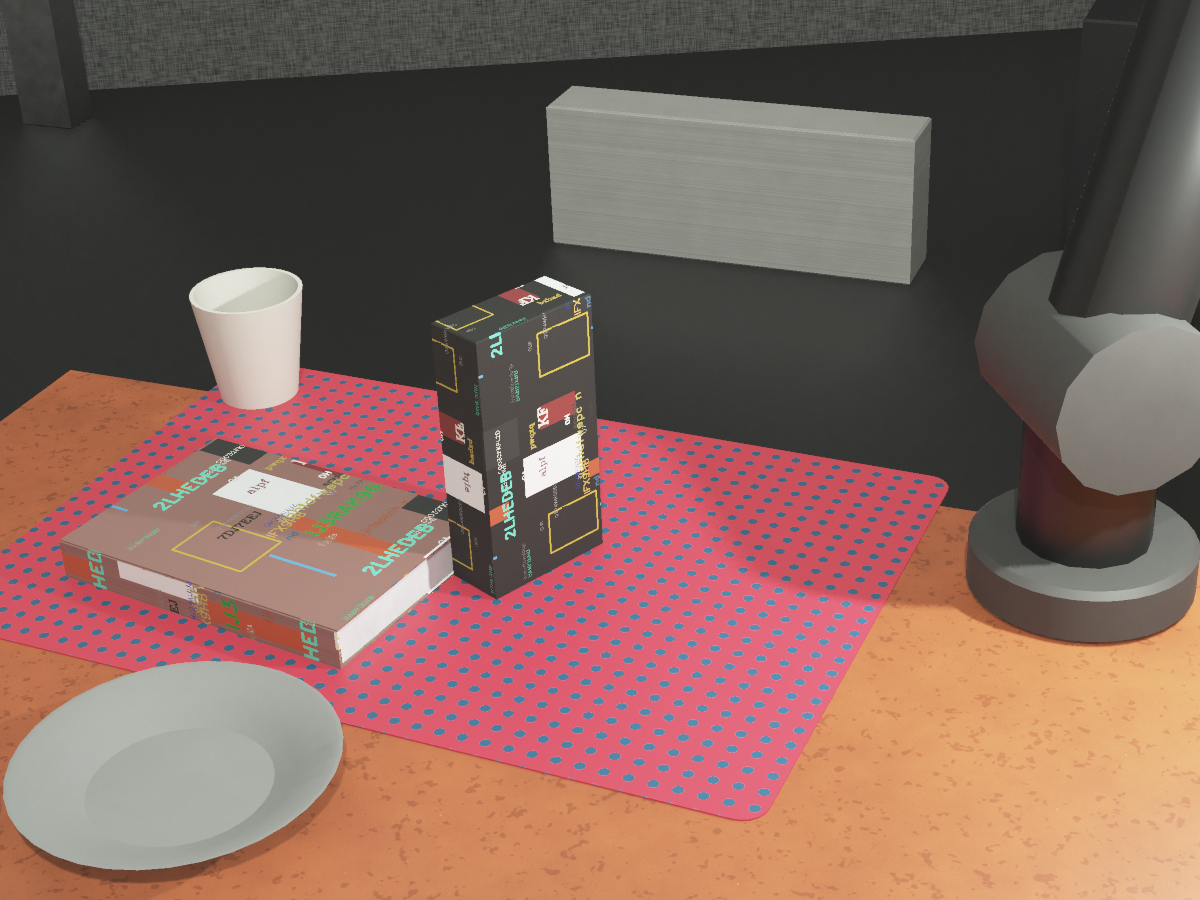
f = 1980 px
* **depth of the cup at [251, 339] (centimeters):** 137
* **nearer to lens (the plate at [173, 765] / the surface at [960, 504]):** plate at [173, 765]
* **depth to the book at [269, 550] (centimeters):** 119
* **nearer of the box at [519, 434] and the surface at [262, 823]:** surface at [262, 823]
